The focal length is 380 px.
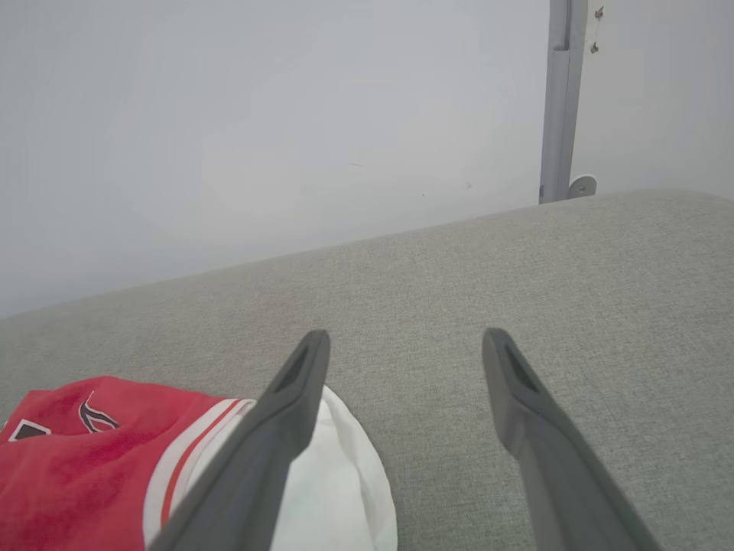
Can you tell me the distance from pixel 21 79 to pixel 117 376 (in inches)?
14.92

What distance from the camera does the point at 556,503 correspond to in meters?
0.063

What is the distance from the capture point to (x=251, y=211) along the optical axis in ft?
1.806

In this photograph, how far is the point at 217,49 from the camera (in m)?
0.434

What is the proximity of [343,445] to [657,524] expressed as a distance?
0.160 meters

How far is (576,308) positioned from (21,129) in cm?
64.3

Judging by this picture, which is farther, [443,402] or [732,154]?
[732,154]

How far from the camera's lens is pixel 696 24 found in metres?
0.465

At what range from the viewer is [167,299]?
405mm

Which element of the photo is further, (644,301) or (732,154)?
(732,154)

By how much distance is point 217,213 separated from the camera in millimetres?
550

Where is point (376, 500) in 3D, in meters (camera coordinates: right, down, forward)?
(0.005, 0.116, 0.195)

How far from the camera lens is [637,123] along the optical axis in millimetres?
546

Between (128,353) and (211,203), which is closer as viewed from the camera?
(128,353)

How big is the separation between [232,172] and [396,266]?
29.5 cm

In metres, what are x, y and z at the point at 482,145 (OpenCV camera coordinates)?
(0.159, -0.177, 0.506)

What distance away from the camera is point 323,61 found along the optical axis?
44.5 cm
